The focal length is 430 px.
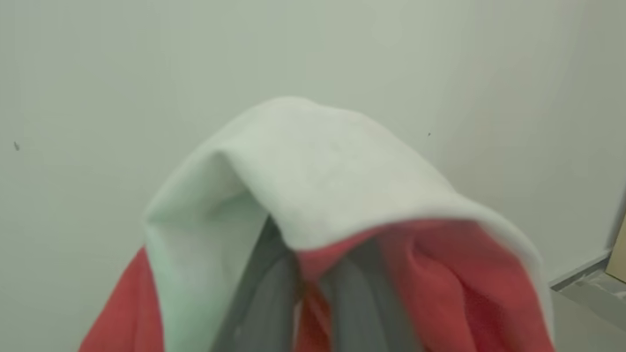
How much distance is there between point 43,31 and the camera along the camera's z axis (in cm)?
39.5

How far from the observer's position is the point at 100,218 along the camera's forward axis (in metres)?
0.48

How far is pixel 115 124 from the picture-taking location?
1.495 ft

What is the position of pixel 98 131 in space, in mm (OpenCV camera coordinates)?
(-230, -48, 451)

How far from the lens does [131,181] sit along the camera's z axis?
0.49m

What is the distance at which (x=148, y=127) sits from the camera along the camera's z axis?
471mm

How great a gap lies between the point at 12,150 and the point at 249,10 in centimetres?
28.1

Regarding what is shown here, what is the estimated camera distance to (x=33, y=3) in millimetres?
382

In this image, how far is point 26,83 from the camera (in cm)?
40.6

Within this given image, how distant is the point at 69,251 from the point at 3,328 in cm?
10.8

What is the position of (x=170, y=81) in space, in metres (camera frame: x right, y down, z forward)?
(-0.151, -0.101, 0.447)

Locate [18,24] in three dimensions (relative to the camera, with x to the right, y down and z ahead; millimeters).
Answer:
(-276, -142, 384)

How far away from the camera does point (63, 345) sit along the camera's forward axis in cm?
50.1

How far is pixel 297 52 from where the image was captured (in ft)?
1.60

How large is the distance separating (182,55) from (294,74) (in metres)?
0.13

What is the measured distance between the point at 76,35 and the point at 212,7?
135mm

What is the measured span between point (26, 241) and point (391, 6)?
50.1cm
